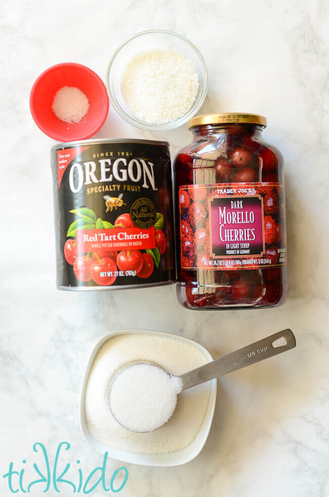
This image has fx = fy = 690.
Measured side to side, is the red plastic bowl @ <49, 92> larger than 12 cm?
nope
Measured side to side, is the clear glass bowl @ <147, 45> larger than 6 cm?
yep
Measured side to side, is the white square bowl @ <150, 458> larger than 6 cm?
yep
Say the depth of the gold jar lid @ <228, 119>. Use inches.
About 22.2 in from the camera.
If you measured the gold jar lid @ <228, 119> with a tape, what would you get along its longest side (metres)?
around 0.063 m
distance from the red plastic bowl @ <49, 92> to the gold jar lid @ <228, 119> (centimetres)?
~17.6 cm
